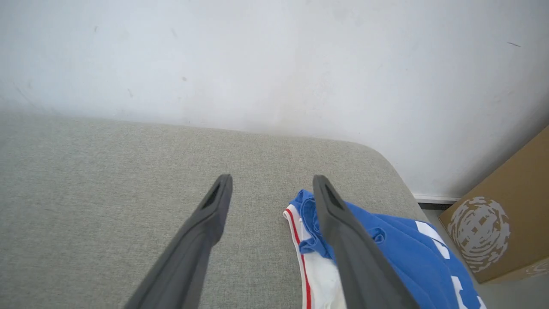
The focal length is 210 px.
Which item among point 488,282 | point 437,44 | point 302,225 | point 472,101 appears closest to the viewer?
point 302,225

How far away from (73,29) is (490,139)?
101.0 centimetres

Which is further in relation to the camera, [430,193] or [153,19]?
[430,193]

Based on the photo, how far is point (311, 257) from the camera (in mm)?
226

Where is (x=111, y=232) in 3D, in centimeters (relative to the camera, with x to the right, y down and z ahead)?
(-17.2, 8.5, 21.9)

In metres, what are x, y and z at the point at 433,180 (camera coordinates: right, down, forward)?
(0.517, 0.087, 0.671)

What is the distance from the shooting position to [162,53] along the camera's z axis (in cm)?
41.2

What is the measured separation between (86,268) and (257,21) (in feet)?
1.380

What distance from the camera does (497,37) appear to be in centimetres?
38.7

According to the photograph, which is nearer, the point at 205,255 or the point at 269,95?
the point at 205,255

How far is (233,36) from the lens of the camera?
1.291 feet

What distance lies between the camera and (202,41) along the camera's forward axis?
39.9 cm

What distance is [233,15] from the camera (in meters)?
0.371

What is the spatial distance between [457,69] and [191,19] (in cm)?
54.3

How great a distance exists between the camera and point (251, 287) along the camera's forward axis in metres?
0.206

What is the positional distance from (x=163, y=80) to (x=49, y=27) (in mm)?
220

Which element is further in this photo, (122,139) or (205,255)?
(122,139)

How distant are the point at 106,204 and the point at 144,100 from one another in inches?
12.25

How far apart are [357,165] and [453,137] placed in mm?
372

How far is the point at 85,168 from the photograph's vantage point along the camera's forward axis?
11.04 inches

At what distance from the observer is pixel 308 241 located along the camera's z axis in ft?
0.743

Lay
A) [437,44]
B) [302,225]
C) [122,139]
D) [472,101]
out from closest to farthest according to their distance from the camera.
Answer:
[302,225] < [122,139] < [437,44] < [472,101]

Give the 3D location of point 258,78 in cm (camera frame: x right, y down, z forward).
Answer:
(-3.2, -15.9, 44.7)
